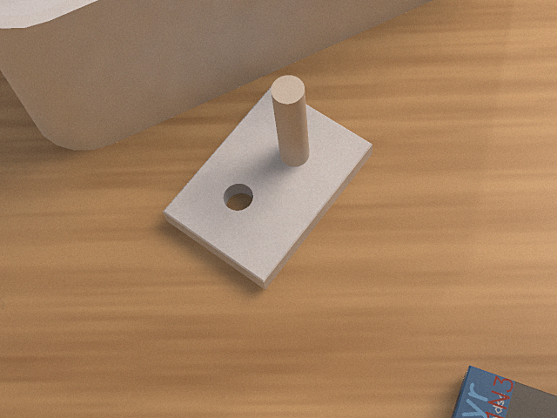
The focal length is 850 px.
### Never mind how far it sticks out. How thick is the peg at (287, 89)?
11 millimeters.

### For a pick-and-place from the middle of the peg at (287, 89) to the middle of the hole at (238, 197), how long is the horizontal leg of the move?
26 millimeters.

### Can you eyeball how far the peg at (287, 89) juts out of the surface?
42 millimeters.

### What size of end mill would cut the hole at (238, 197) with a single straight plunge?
11 millimeters.

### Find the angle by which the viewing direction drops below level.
65°.

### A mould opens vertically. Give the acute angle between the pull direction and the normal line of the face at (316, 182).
0°.

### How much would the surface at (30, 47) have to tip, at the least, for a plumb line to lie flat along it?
0°.

